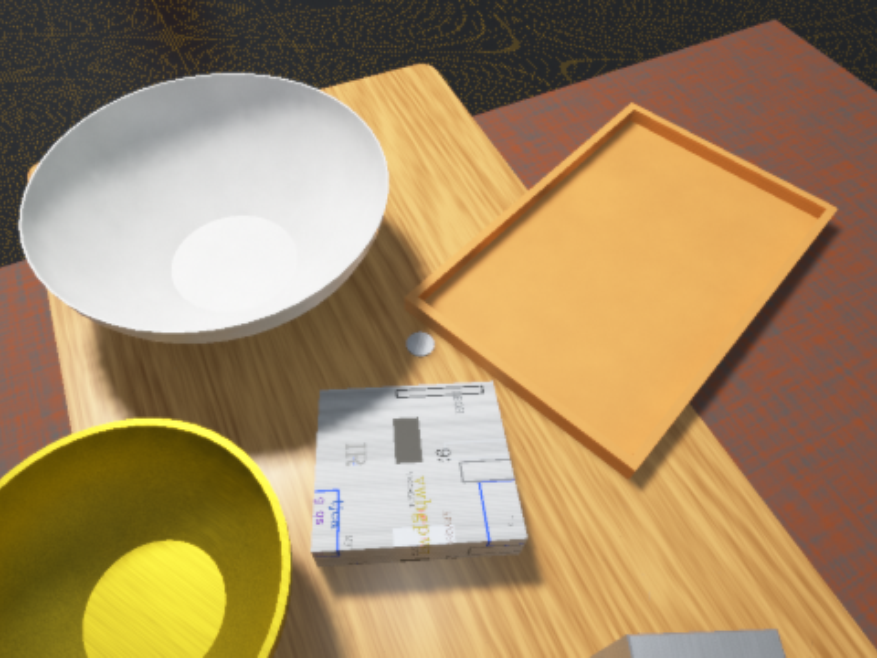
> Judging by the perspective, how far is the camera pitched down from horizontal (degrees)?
56°
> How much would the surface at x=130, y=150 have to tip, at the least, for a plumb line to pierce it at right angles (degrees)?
53°
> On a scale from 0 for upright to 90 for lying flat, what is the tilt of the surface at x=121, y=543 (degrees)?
55°
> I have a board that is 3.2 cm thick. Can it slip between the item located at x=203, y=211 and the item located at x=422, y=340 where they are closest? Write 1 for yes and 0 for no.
1
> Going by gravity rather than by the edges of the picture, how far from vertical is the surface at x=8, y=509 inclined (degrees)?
9°
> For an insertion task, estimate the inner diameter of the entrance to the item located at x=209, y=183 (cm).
24.4 cm
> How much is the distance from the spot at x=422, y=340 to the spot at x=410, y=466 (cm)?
10.6 cm
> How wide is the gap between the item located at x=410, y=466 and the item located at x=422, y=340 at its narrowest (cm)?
2.3 cm
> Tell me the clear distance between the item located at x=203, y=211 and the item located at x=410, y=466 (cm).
5.6 cm
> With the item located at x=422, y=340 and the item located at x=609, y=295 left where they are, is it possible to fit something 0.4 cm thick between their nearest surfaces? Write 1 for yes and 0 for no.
1
